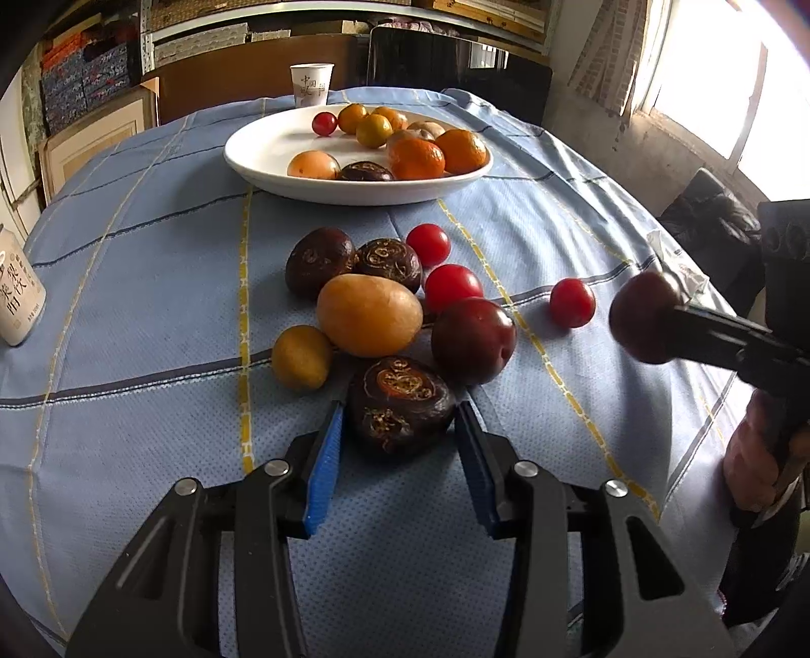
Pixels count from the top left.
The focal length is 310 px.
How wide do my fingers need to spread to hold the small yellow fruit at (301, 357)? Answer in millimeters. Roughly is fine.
About 27 mm.
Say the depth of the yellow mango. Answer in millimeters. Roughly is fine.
About 121 mm.
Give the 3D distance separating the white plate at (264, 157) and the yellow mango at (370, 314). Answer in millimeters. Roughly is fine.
About 244 mm.
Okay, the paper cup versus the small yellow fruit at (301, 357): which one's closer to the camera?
The small yellow fruit.
